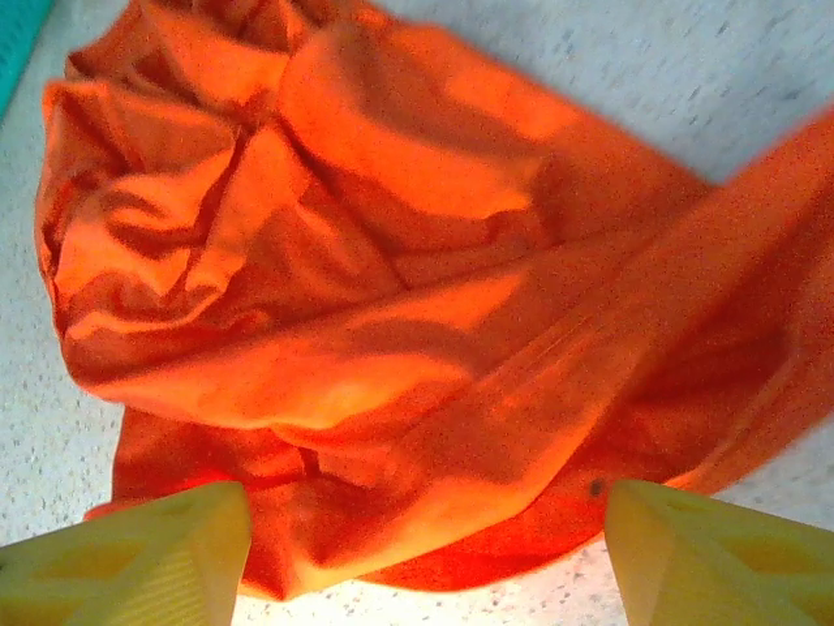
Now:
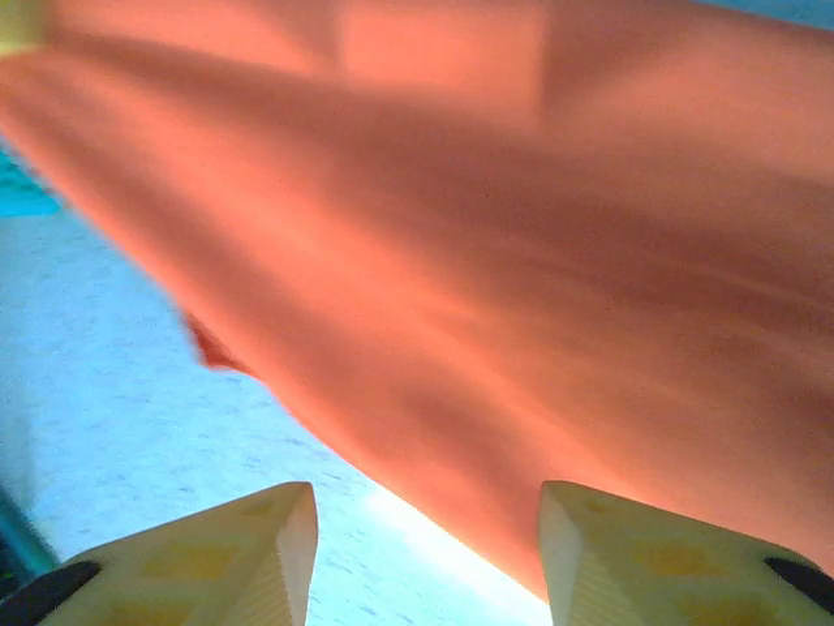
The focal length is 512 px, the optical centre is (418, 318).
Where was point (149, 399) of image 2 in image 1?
[21, 441]
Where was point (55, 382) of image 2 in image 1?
out of view
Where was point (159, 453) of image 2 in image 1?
[32, 490]
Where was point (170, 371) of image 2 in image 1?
[44, 406]
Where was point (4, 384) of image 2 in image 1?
out of view
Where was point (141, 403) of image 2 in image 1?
[12, 447]
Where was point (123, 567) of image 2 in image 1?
on the gripper
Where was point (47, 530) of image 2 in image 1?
out of view
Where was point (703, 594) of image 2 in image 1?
on the gripper
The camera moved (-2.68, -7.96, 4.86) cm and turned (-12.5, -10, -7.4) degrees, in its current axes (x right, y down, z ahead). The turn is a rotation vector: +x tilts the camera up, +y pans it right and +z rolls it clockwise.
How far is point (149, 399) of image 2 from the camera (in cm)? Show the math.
Same point in image 1: (21, 441)
Lens distortion: small
Without the rotation = (21, 441) rotated by (12.5, 10, 7.4) degrees = (149, 280)
Shift in y = 280 − 399 = -119 px
Pixels from centre = 280 − 318 = -38 px
Depth = (focal length × move down − pixels from centre × move ahead) ÷ shift = (512 × (-7.96) − (-38) × 4.86) ÷ (-119) = (-4075.52 − (-184.68)) ÷ (-119) = -3890.84 ÷ (-119) = 32.7 cm
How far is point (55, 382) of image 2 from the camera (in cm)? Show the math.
Same point in image 1: out of view, so can't triangulate
Depth ≈ 37.7 cm
